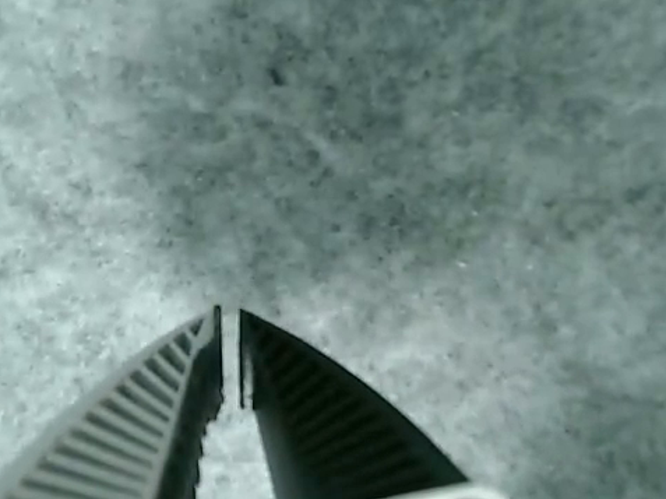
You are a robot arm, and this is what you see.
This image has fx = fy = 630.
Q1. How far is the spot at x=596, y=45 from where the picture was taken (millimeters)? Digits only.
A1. 117

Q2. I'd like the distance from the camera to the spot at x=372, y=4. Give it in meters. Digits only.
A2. 0.114

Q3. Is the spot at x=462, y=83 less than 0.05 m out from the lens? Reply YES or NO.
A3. NO.

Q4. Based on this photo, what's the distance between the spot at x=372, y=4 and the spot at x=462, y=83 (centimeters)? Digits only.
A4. 2.2

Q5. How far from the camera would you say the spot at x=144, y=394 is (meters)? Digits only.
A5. 0.095

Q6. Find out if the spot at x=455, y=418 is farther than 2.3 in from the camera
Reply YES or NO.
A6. YES.

